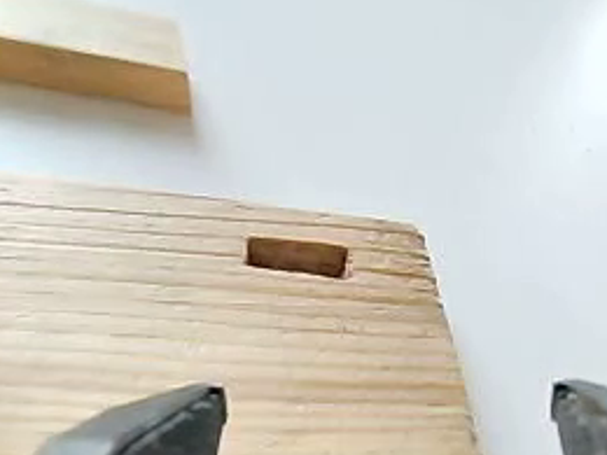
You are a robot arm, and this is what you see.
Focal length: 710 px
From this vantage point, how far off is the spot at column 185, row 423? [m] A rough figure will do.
~0.09 meters
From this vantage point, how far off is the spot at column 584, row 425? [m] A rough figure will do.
~0.08 meters
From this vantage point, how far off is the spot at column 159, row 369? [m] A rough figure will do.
~0.18 meters
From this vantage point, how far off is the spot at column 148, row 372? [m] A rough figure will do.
~0.18 meters
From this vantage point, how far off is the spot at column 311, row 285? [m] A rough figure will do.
~0.21 meters
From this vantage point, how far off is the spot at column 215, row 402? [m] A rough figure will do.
~0.10 meters
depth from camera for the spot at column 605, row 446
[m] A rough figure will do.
~0.08 meters
